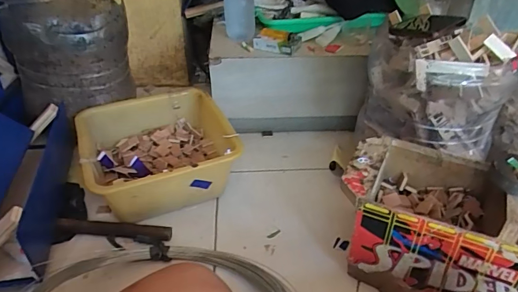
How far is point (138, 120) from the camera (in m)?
0.726
